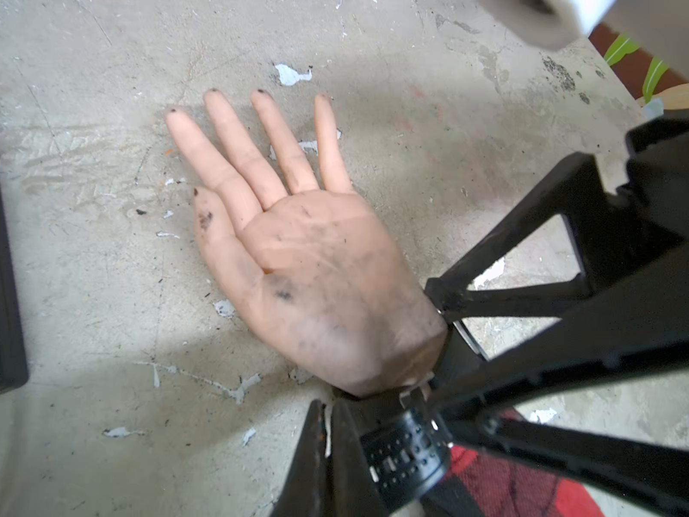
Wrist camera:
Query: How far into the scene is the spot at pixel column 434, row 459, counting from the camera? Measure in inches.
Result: That's 3.8in.
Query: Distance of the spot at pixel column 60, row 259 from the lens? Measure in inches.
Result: I'd estimate 5.3in.
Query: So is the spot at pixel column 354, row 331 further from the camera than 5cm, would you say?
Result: Yes
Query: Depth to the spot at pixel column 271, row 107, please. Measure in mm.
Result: I'd estimate 181mm.
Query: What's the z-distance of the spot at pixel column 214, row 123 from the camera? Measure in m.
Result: 0.164m from the camera.
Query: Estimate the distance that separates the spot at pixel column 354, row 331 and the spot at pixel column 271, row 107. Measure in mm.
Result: Around 143mm.
